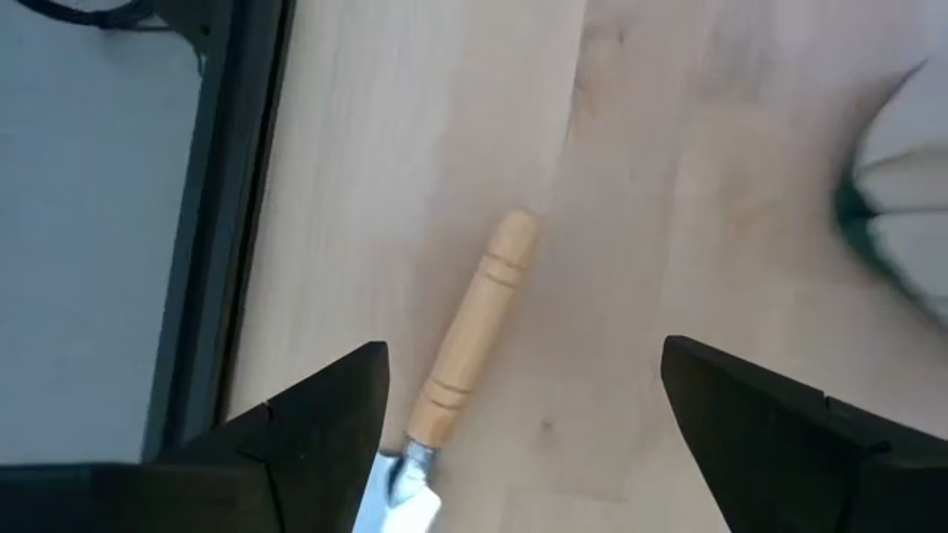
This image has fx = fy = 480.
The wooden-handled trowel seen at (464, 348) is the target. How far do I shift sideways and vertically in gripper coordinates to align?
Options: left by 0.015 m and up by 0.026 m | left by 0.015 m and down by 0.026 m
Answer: left by 0.015 m and down by 0.026 m
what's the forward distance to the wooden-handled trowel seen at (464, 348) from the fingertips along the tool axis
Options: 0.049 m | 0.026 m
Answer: 0.049 m
